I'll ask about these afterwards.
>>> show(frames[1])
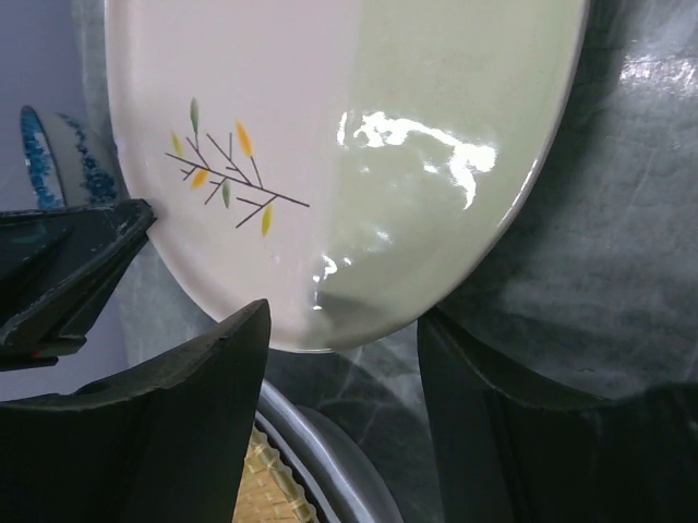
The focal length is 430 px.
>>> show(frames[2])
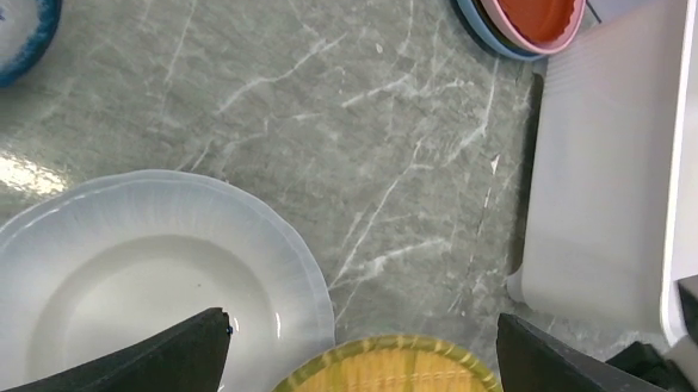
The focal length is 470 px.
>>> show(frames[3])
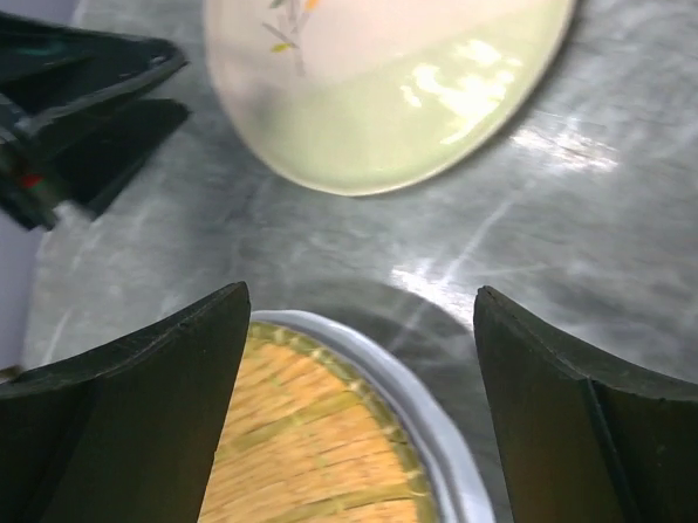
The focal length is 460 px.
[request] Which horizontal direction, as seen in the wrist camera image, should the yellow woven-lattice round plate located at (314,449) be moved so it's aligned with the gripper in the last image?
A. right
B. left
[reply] A
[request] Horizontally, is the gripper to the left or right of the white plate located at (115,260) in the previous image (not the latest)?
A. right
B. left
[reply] A
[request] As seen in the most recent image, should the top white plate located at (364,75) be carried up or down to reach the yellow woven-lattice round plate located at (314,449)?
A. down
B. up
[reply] A
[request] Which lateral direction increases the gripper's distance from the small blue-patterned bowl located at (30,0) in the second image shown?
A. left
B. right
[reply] B
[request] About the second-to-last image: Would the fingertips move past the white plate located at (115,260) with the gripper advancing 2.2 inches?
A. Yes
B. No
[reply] B
